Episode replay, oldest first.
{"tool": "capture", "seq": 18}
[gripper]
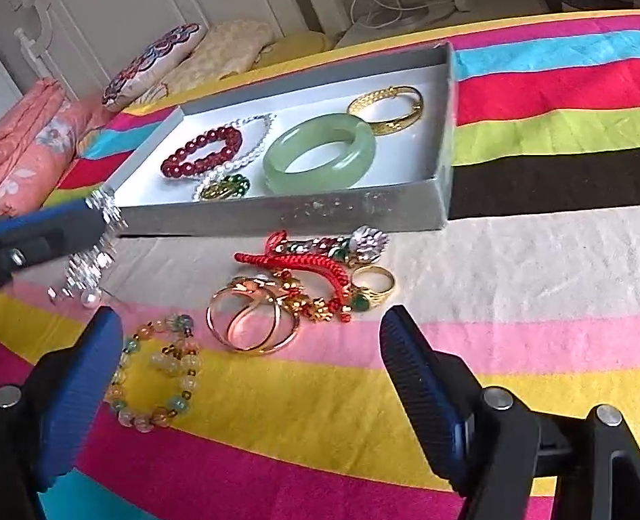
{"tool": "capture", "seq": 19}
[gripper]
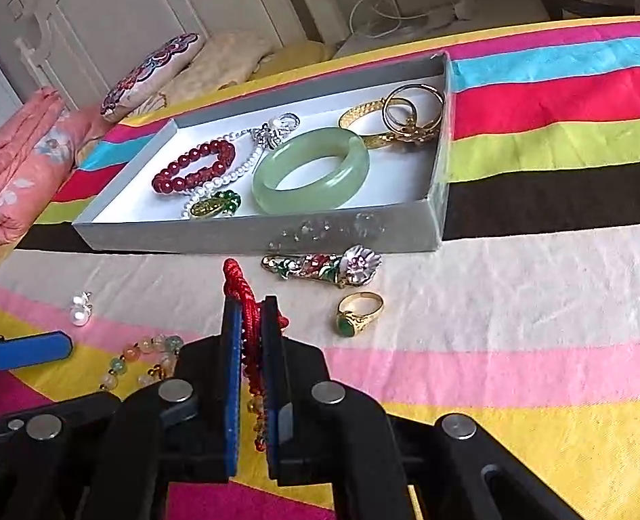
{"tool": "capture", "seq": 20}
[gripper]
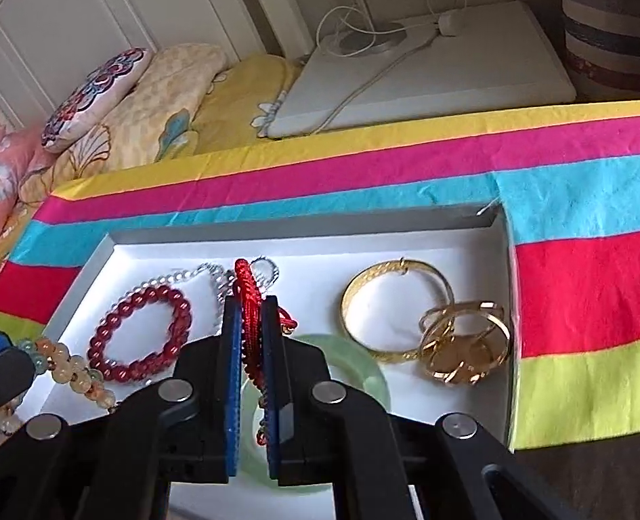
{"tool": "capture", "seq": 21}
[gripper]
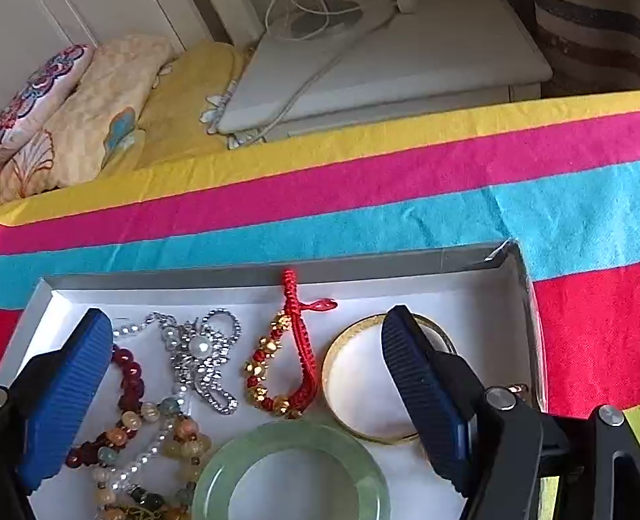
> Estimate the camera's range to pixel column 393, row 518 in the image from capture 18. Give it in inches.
Approximately 4.9 inches.
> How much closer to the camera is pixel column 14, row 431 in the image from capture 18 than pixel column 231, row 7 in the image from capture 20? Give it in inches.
32.2 inches.
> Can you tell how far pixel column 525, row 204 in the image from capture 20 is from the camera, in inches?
Approximately 9.2 inches.
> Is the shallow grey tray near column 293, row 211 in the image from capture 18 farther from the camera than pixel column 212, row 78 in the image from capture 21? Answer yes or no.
No.
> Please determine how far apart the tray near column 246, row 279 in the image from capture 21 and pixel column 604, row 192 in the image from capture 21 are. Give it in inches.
Approximately 7.9 inches.
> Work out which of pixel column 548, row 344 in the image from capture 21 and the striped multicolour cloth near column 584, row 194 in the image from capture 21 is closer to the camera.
Pixel column 548, row 344 in the image from capture 21.
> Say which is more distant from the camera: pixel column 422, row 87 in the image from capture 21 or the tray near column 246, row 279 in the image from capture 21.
Pixel column 422, row 87 in the image from capture 21.
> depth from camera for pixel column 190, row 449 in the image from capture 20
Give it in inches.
Approximately 2.7 inches.
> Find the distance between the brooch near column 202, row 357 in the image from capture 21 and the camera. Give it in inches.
Approximately 7.8 inches.
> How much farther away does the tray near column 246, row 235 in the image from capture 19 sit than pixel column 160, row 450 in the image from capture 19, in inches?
Approximately 6.6 inches.
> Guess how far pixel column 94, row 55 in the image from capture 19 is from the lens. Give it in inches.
Approximately 53.8 inches.
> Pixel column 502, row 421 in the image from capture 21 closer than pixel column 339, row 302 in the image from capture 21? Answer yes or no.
Yes.
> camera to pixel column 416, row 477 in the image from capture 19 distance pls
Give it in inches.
Approximately 3.0 inches.
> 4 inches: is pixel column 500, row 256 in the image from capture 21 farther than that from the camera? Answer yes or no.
Yes.
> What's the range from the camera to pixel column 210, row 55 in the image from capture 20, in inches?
Approximately 36.8 inches.
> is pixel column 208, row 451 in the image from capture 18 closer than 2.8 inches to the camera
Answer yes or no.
No.
